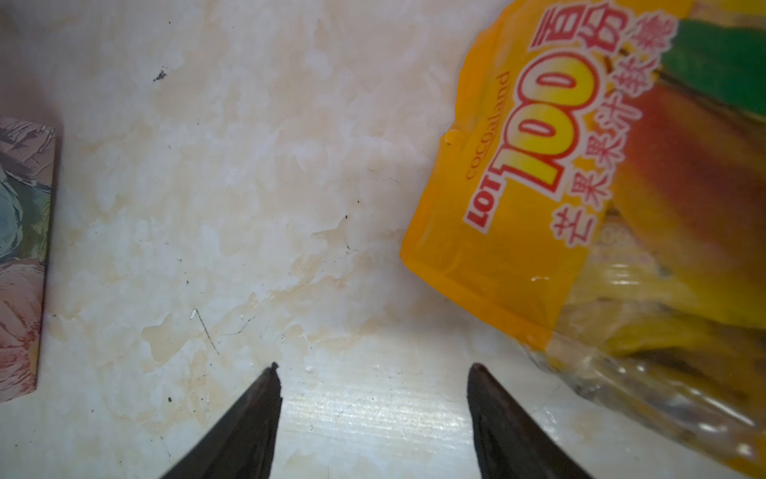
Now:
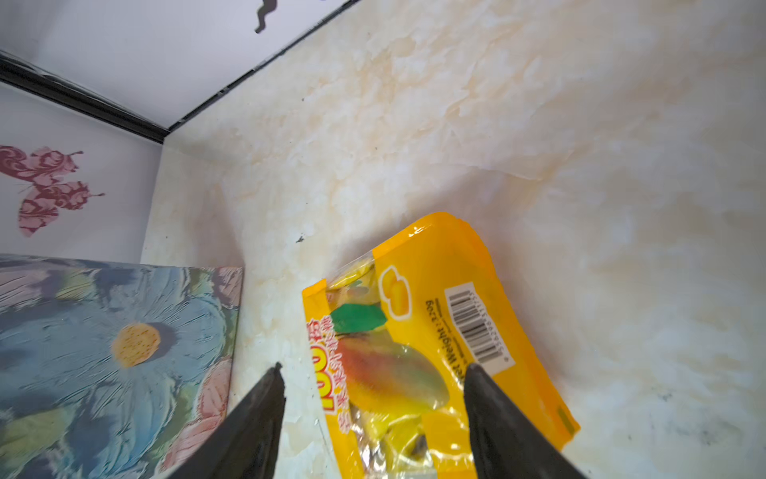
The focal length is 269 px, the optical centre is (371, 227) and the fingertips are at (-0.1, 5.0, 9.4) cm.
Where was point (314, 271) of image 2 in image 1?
[185, 117]
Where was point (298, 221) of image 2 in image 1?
[154, 54]
